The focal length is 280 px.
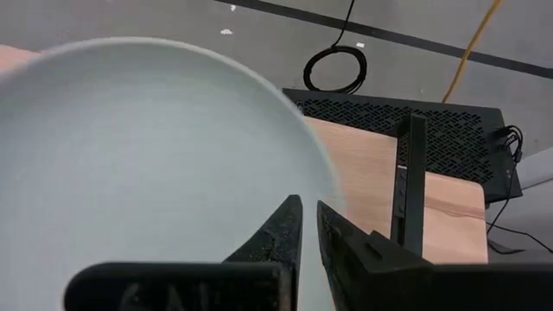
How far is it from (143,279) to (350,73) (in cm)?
128.4

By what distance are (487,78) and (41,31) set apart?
6.802 feet

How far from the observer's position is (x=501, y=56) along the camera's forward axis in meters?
1.48

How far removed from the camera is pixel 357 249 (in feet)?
0.22

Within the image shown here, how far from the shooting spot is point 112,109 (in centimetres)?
18.3

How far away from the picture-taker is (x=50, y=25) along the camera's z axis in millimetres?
1164

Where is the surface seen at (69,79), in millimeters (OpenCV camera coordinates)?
(-134, -49, 178)

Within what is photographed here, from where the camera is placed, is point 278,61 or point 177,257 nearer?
point 177,257

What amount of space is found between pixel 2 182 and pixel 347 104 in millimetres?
608

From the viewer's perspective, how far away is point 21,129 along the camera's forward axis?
0.544ft

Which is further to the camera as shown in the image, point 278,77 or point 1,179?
point 278,77

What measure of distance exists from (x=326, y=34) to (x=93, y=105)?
51.99 inches

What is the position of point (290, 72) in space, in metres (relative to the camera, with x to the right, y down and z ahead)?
(0.055, -0.360, 1.225)

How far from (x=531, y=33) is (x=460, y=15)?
1.434ft

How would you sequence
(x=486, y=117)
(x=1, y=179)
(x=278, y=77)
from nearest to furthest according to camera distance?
1. (x=1, y=179)
2. (x=486, y=117)
3. (x=278, y=77)

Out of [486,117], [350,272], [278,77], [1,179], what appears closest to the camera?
[350,272]

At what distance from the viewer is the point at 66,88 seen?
177 mm

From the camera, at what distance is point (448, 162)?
65.4 centimetres

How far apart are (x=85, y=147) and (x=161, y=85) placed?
0.201 feet

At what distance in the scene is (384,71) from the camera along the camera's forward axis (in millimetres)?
1325

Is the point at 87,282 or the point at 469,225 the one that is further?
the point at 469,225

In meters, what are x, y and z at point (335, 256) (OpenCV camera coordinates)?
(0.016, 0.029, 0.080)

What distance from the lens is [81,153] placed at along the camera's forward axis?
6.83 inches
